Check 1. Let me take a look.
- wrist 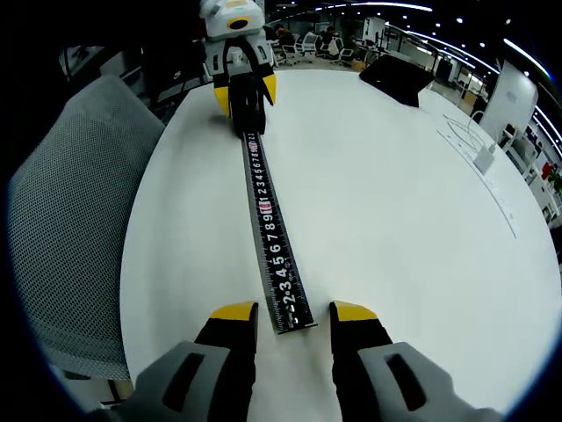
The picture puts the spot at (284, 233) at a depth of 149 millimetres.
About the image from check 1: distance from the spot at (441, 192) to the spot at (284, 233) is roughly 220 millimetres
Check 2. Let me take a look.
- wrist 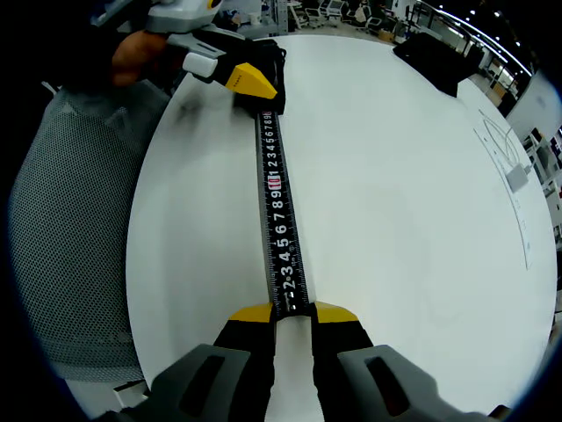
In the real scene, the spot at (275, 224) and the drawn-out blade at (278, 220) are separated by 4 millimetres, point to point.
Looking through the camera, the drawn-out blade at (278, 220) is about 135 millimetres away.
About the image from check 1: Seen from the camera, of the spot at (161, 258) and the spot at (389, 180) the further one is the spot at (389, 180).
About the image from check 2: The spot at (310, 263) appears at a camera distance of 136 millimetres.
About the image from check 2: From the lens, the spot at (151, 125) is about 221 millimetres away.
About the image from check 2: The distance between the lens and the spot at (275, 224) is 133 millimetres.
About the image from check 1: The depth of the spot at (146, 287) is 128 millimetres.
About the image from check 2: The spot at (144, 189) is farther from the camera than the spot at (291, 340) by 55 millimetres.
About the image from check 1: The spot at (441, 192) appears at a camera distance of 190 millimetres.
